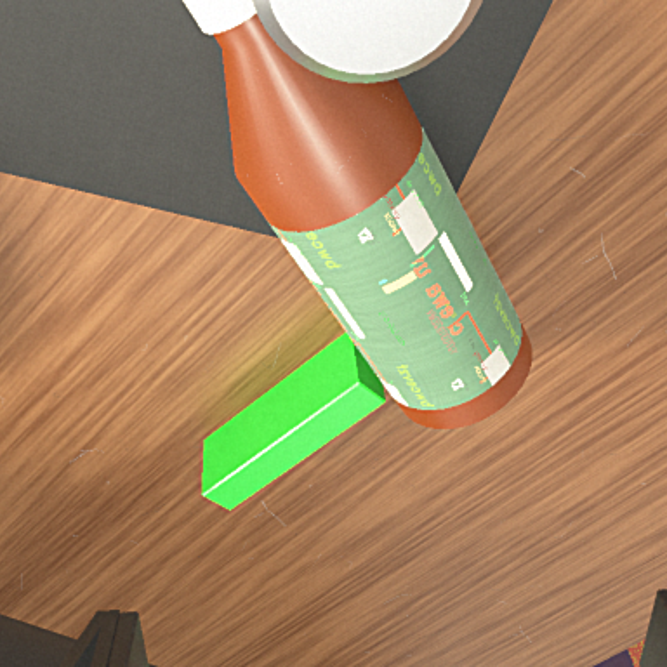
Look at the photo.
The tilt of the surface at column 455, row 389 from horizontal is 1°.
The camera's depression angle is 49°.
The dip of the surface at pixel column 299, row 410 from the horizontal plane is 89°.
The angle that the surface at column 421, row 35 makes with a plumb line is 90°.
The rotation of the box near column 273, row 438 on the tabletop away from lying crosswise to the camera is 43°.
